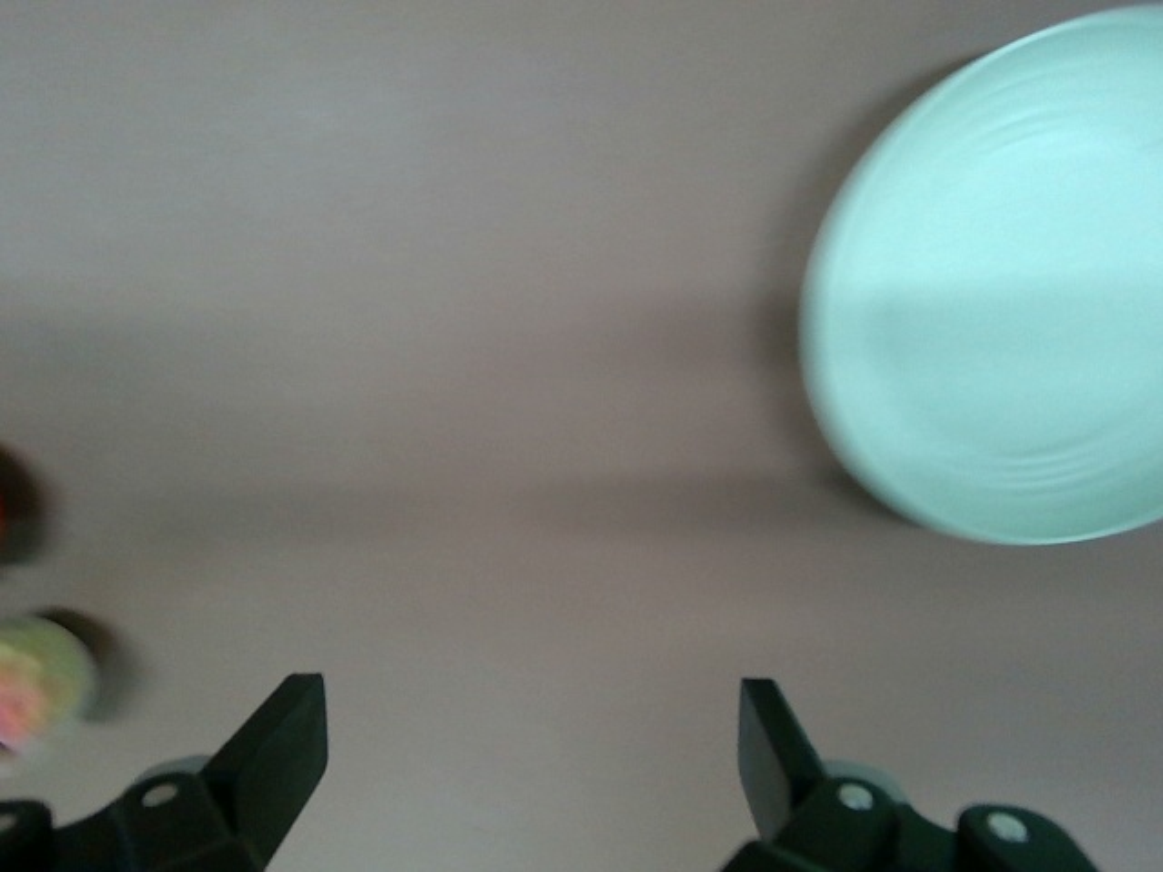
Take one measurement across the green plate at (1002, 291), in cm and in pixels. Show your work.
Physical span ≈ 21.4 cm
Edge pixels: (981, 59), (981, 540)
Span in the image = 540 - 59 = 481 px
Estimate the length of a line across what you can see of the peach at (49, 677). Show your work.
Physical span ≈ 6.7 cm
Edge pixels: (49, 620), (49, 738)
Span in the image = 738 - 620 = 118 px
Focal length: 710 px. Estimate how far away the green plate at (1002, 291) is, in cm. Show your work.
Distance = focal length · physical span / span in the image = 710 · 21.4 / 481 = 31.6 cm
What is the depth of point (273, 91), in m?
0.318
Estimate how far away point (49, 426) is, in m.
0.374
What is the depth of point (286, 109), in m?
0.320
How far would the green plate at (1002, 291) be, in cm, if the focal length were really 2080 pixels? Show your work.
Distance = focal length · physical span / span in the image = 2080 · 21.4 / 481 = 92.5 cm
